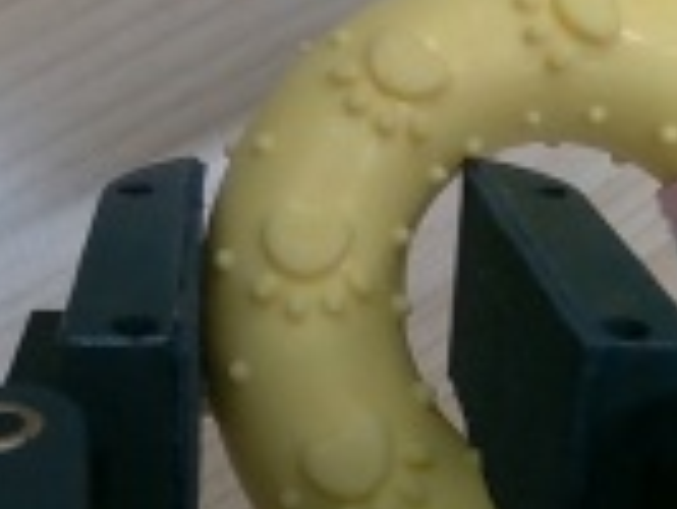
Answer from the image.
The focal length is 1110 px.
Prompt: How far away from the viewer does the point at x=511, y=501 sit, in inches? No need to be exact. Say it as you would aloud.
Response: four inches

Prompt: From where this photo was taken, how far away is the point at x=557, y=236, in inches? No need to be exact. Say it as you would aloud.
Response: four inches

Prompt: Between the point at x=425, y=328 and the point at x=139, y=328, what's closest to the camera?
Response: the point at x=139, y=328

Prompt: What depth would a depth sensor at the camera report for the point at x=318, y=430, in inches? No need to be exact. Say it as you would aloud.
Response: four inches

